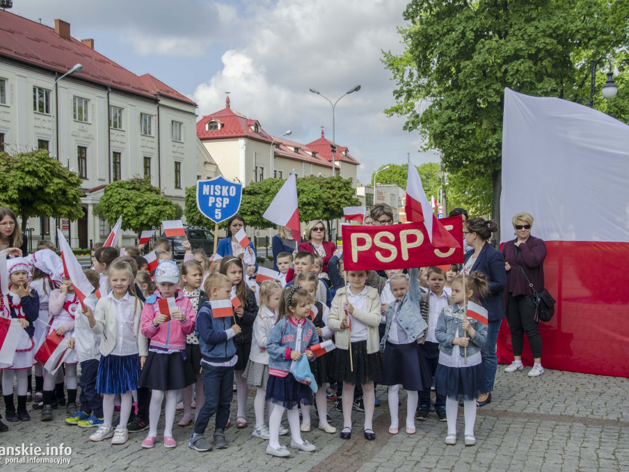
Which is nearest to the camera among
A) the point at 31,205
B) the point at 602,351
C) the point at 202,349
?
the point at 202,349

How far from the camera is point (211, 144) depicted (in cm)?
5884

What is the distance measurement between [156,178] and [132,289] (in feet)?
132

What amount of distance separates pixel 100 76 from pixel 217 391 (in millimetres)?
38816

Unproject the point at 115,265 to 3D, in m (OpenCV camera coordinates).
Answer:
(-1.76, 0.26, 5.08)

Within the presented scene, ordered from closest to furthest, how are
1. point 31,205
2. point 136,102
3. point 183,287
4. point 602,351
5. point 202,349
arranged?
point 202,349, point 183,287, point 602,351, point 31,205, point 136,102

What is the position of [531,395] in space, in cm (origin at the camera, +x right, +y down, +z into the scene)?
(237, 174, 639)

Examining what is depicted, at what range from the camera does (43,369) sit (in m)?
5.67

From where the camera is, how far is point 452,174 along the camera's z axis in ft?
84.0

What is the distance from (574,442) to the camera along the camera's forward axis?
4893 millimetres

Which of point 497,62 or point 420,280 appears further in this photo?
point 497,62

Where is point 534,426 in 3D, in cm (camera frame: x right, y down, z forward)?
(200, 174, 532)

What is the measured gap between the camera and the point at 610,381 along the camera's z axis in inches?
275

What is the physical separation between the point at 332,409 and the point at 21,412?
3.04 metres

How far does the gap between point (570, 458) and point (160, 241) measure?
5.52 metres

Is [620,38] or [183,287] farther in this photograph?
[620,38]

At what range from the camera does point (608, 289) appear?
734 centimetres

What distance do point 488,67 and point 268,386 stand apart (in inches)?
773

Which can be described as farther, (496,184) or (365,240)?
(496,184)

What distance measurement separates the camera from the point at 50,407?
553 cm

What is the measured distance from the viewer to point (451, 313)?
503 centimetres

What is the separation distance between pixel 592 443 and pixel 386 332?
1.90 meters

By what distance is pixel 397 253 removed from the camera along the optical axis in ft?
16.1
